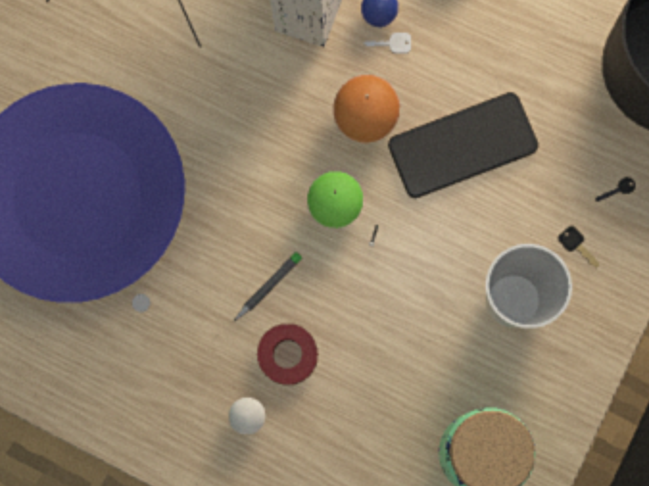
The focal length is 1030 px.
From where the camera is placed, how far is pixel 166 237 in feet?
3.720

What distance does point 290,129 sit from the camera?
1.177 meters

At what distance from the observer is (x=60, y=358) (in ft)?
3.699

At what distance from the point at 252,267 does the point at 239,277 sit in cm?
1.8

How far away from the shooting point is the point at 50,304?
1.141 meters

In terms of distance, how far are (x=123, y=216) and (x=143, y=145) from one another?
0.274 feet

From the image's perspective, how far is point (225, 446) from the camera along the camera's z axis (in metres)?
1.103

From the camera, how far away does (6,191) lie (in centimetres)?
116.3

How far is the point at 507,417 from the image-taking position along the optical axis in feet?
3.289

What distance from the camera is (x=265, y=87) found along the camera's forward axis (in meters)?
1.188

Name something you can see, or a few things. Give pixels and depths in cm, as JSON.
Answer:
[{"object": "phone", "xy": [463, 145], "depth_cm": 116.0}, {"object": "ball", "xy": [379, 6], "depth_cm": 116.1}, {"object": "jar", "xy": [486, 452], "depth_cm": 99.6}]

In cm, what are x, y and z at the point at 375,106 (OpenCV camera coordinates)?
(5.4, -14.5, 111.1)

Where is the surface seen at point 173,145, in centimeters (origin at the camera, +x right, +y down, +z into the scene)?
(-16.9, -10.9, 115.4)
